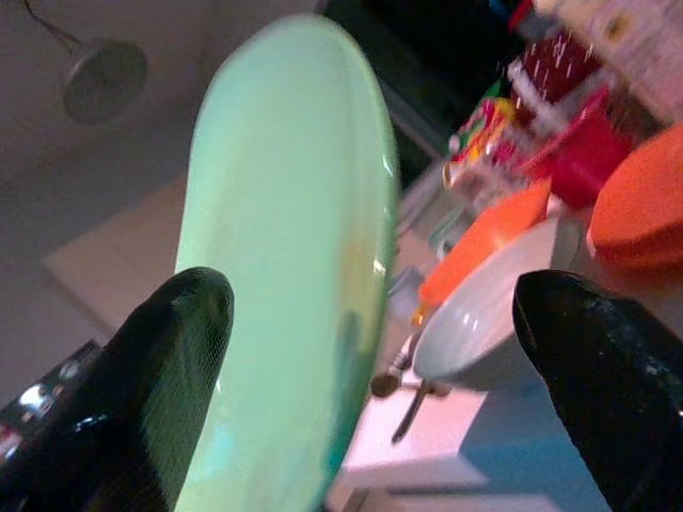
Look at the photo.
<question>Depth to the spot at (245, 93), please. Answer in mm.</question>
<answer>approx. 199 millimeters</answer>
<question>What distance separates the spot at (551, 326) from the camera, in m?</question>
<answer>approx. 0.086 meters</answer>
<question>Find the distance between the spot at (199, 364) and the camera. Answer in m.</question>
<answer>approx. 0.081 meters</answer>
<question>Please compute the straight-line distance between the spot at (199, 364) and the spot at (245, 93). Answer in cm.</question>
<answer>approx. 15.3 centimeters</answer>
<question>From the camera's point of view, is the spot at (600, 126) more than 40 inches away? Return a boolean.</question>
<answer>false</answer>
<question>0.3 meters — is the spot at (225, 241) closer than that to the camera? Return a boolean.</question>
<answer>true</answer>
